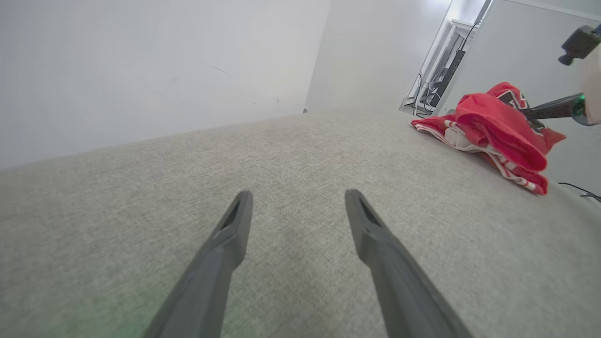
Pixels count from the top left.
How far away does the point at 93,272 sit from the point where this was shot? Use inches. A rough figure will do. 3
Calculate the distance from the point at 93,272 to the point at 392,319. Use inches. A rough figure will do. 4
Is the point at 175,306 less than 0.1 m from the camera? Yep
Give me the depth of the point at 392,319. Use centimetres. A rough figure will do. 6
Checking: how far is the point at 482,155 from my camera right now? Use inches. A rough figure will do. 12
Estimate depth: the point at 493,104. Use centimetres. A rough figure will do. 30
